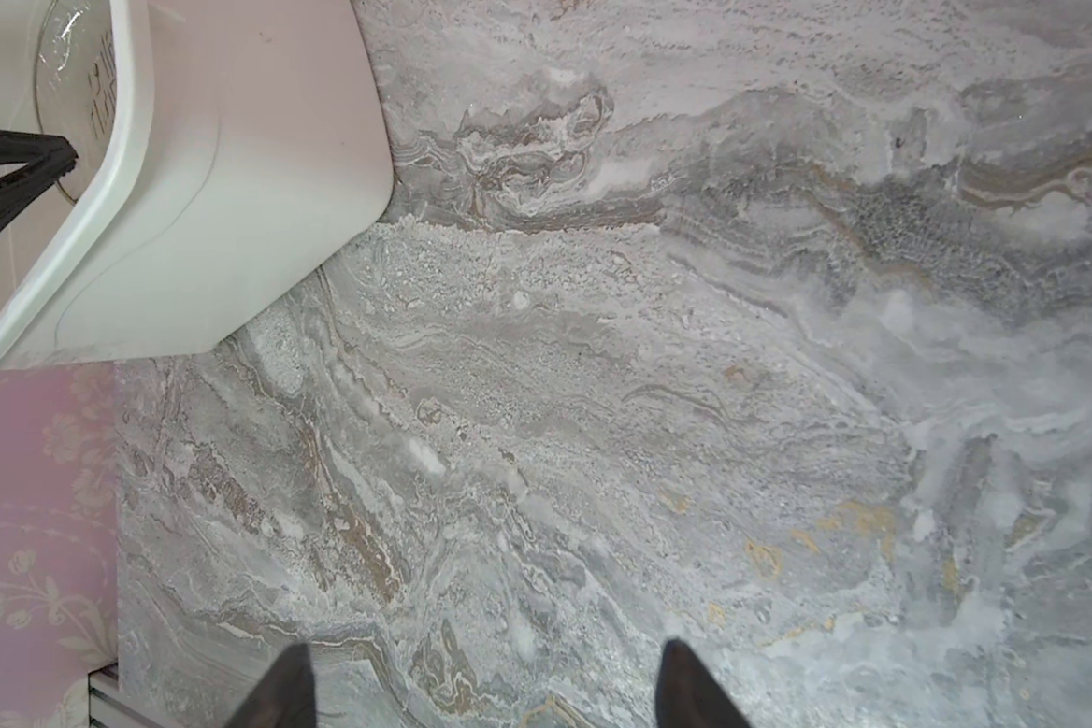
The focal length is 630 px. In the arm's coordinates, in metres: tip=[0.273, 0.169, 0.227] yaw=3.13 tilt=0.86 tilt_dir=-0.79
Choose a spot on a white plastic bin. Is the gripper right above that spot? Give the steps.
White plastic bin: pixel (248, 171)
Going straight down, the gripper lands at: (805, 488)
Gap right in the image ~ -0.233 m
Gap up in the image ~ 0.144 m
Image right, in the arm's axes = (cos(yaw), sin(yaw)) = (cos(3.13), sin(3.13)) = (-1.000, 0.012)
Image up, in the arm's axes = (-sin(yaw), cos(yaw)) = (-0.012, -1.000)
Move = gap right * image right + gap up * image up = -0.233 * (-1.000, 0.012) + 0.144 * (-0.012, -1.000) = (0.231, -0.147) m
Target = tip + move = (0.273, 0.169) + (0.231, -0.147) = (0.504, 0.022) m
Length of the move = sqrt(0.231**2 + (-0.147)**2) = 0.274 m
Lined up (within 0.02 m)? 0.274 >= 0.02, so no
